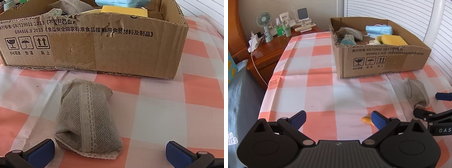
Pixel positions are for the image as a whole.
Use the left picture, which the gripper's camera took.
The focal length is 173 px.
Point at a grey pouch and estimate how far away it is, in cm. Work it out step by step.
Location: (88, 119)
Opposite edges: (57, 114), (115, 122)
Span in the image = sqrt((115 - 57)**2 + (122 - 114)**2) = 59 px
Actual span ~ 5.3 cm
Distance = focal length * actual span / span in the image = 173 * 5.3 / 59 = 15.5 cm
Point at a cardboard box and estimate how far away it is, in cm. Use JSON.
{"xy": [93, 45], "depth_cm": 18.3}
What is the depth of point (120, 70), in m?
0.206
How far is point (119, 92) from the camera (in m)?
0.199
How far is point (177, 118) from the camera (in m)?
0.174
